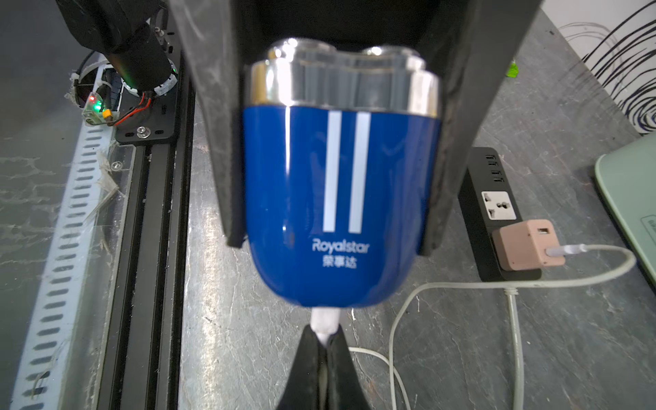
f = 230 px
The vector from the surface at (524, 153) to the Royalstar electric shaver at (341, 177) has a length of 42 cm.
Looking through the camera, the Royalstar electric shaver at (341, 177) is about 5 cm away.
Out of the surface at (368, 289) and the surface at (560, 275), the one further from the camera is the surface at (560, 275).
